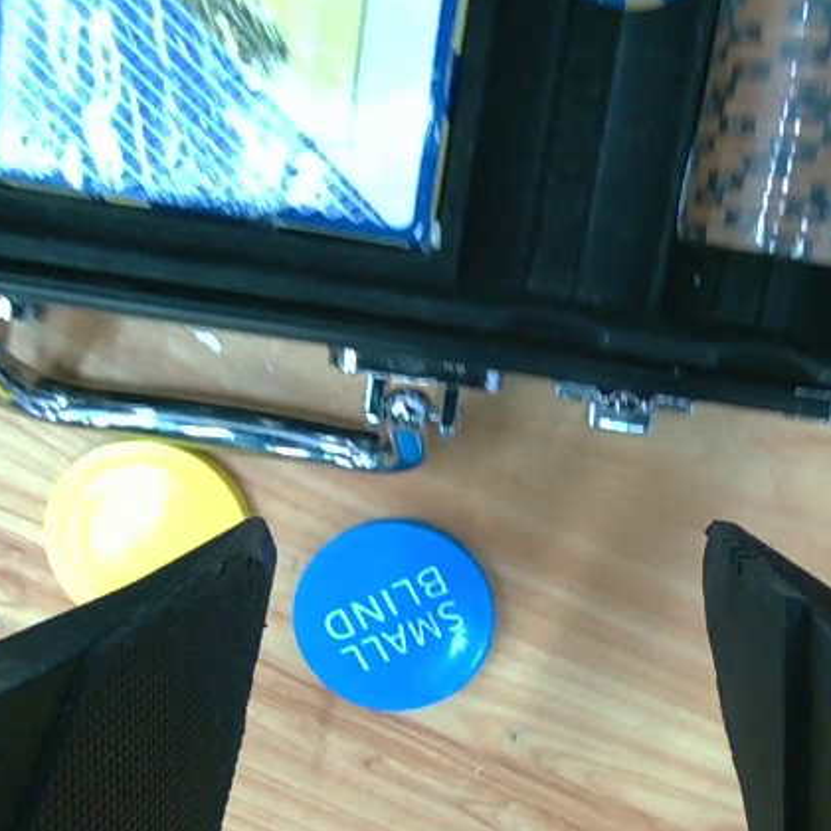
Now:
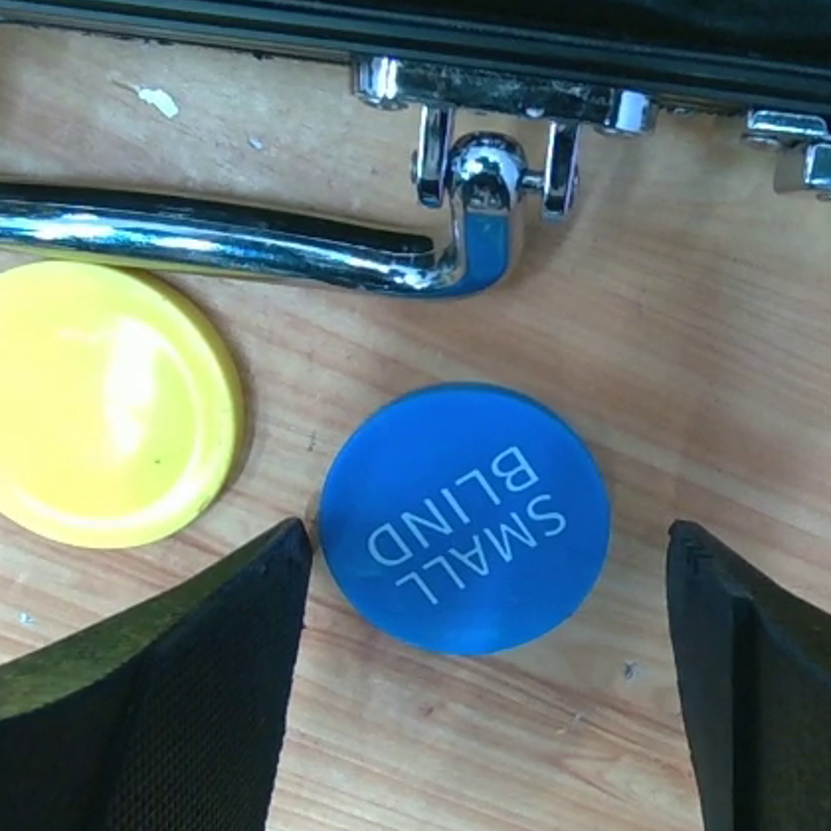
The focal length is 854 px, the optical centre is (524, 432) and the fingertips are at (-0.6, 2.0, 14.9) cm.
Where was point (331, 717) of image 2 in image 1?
[295, 766]
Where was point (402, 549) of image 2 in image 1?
[348, 628]
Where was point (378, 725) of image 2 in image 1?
[331, 773]
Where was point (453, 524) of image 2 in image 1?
[386, 615]
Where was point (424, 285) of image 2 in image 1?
[372, 465]
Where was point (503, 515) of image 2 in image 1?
[421, 612]
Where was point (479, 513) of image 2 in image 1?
[405, 609]
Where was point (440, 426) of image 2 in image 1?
[382, 548]
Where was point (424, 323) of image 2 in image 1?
[374, 486]
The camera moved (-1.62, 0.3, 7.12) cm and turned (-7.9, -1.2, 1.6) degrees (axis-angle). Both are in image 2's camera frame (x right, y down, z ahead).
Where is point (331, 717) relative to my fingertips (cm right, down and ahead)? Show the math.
In image 1: (295, 766)
Lens distortion: small
Without the rotation = (295, 766) rotated by (7.9, 1.2, -1.6) degrees = (331, 641)
Parallax in y = 641 − 717 = -76 px
Pixels from centre = 641 − 432 = 209 px
Depth = (focal length × move down − pixels from centre × move ahead) / parallax = (854 × 0.3 − 209 × 7.12) / (-76) = (256.2 − 1488.08) / (-76) = -1231.88 / (-76) = 16.2 cm
Right of the camera = (x − centre x) × depth / focal length = (331 − 524) × 16.2 / 854 = -3.7 cm
Down from the camera = (y − centre y) × depth / focal length = (717 − 432) × 16.2 / 854 = 5.4 cm
Offset = (right, down, depth) − fingertips = (-3.7, 5.4, 16.2) − (-0.6, 2.0, 14.9) = (-3.1, 3.4, 1.3) cm
Is that point where the fingertips would close? no
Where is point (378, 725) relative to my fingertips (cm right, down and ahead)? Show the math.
In image 1: (331, 773)
Lens distortion: small
Without the rotation = (331, 773) rotated by (7.9, 1.2, -1.6) degrees = (365, 646)
Parallax in y = 646 − 725 = -79 px
Pixels from centre = 646 − 432 = 214 px
Depth = (focal length × move down − pixels from centre × move ahead) / parallax = (854 × 0.3 − 214 × 7.12) / (-79) = (256.2 − 1523.68) / (-79) = -1267.48 / (-79) = 16.0 cm
Right of the camera = (x − centre x) × depth / focal length = (378 − 524) × 16.0 / 854 = -2.7 cm
Down from the camera = (y − centre y) × depth / focal length = (725 − 432) × 16.0 / 854 = 5.5 cm
Offset = (right, down, depth) − fingertips = (-2.7, 5.5, 16.0) − (-0.6, 2.0, 14.9) = (-2.1, 3.5, 1.1) cm
Is that point where the fingertips would close? no
